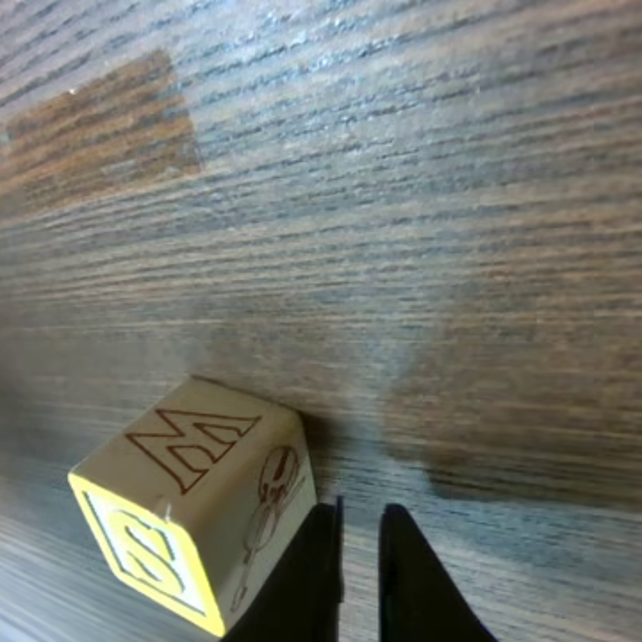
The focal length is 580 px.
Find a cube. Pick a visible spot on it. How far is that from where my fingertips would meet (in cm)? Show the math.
Where the fingertips would meet: pixel (358, 532), depth: about 9.5 cm
Cube: pixel (193, 489), depth: about 9.2 cm
Ahead = object depth - fingertip depth = 9.2 - 9.5 = -0.3 cm
Right of the fingertips: about -2.6 cm
Down from the fingertips: about -0.8 cm
Distance = sqrt(ahead^2 + right^2 + down^2) = sqrt((-0.3)^2 + (-2.6)^2 + (-0.8)^2) = 2.7 cm
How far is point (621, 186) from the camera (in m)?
0.06
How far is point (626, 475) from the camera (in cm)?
7.9
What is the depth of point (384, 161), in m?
0.07
